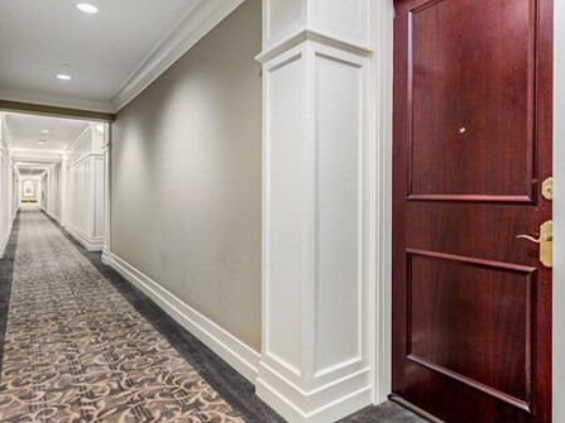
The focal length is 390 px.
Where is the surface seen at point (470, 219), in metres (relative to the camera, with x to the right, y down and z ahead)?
(0.85, 0.03, 1.71)

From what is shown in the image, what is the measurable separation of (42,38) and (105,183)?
3.24 metres

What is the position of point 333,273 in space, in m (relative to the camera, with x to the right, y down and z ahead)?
(0.27, 0.32, 2.02)

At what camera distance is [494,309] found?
5.41 feet

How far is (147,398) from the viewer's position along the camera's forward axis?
2.27 metres

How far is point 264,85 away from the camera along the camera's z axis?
7.27 feet

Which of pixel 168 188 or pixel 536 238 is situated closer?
pixel 536 238

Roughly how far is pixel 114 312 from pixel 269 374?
232cm

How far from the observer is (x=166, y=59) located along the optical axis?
12.7ft

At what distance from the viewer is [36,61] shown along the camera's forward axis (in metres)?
4.18

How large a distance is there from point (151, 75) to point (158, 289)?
236 centimetres

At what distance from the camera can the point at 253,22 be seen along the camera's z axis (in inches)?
96.5

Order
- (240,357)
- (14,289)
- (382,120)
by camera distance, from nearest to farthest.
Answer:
(382,120) < (240,357) < (14,289)

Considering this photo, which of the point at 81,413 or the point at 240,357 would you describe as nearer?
the point at 81,413

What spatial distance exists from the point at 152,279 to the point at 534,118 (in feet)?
13.3

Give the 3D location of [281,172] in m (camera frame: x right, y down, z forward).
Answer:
(0.00, -0.22, 2.12)

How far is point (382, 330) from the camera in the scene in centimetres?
210

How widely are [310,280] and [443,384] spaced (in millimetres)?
810

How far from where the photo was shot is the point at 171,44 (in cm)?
357

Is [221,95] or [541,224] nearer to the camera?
[541,224]

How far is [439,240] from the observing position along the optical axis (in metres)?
1.85

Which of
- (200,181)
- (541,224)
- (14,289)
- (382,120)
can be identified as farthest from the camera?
(14,289)

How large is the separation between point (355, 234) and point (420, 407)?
0.94 meters
